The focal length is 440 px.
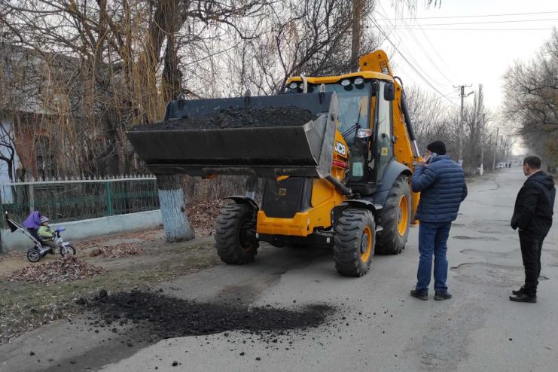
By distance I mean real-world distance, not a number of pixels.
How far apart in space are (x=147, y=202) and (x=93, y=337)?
737cm

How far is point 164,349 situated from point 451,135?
4273 cm

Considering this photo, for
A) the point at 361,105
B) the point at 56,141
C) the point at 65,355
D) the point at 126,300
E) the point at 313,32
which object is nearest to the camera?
the point at 65,355

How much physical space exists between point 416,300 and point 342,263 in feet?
3.73

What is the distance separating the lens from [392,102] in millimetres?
7844

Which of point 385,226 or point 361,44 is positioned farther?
point 361,44

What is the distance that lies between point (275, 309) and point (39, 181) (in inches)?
250

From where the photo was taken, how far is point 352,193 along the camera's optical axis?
7.15 m

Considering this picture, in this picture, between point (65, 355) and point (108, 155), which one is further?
point (108, 155)

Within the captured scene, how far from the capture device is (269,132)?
482 cm

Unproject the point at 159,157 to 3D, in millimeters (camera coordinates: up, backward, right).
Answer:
(364, -5469, -1502)

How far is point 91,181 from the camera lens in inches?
377

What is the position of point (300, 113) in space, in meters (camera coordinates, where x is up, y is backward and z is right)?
(0.83, -4.98, 0.24)

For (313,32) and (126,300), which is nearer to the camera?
(126,300)

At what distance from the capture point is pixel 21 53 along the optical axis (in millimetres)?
8359

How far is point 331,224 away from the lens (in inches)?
257

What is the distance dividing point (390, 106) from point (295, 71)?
4350 mm

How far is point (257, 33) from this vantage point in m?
11.1

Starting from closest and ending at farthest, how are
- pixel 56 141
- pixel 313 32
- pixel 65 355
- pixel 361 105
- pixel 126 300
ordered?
pixel 65 355, pixel 126 300, pixel 361 105, pixel 56 141, pixel 313 32

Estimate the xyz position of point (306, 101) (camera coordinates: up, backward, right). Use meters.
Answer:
(1.05, -5.42, 0.35)

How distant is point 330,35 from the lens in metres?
11.3

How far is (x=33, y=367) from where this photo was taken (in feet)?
11.5

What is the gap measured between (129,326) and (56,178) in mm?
6087
